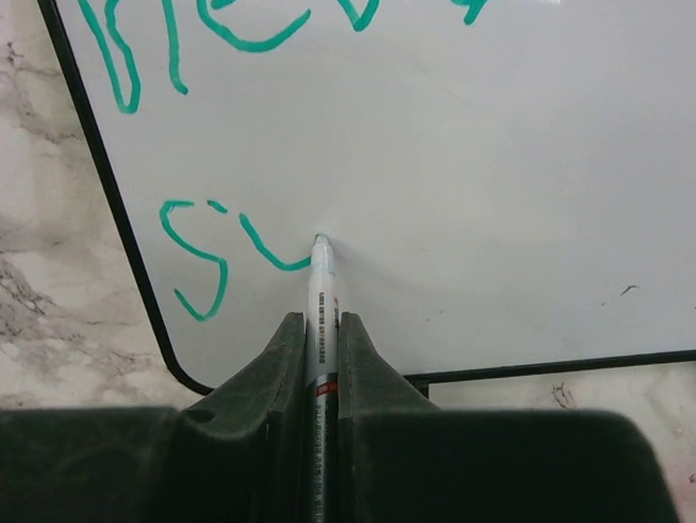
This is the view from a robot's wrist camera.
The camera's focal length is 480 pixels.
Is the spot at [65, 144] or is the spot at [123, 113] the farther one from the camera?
spot at [65, 144]
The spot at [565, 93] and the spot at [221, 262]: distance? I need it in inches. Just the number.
5.5
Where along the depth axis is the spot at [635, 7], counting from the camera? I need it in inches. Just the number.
5.9
